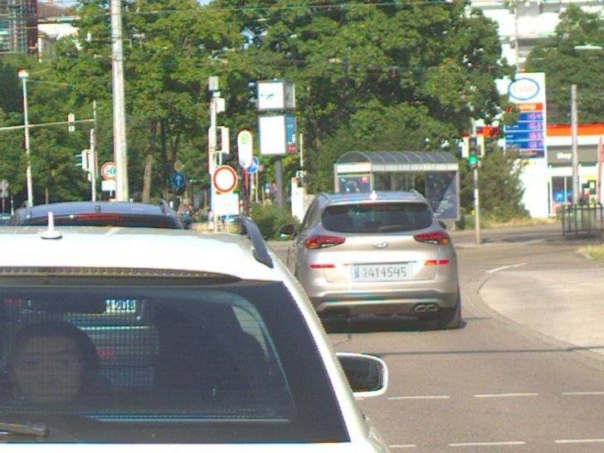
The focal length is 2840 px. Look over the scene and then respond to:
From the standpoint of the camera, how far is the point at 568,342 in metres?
29.7

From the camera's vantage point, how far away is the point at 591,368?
25.5 meters

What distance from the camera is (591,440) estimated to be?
18651 millimetres

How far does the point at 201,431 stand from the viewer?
686 cm

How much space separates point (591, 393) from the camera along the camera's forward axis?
22.4 meters
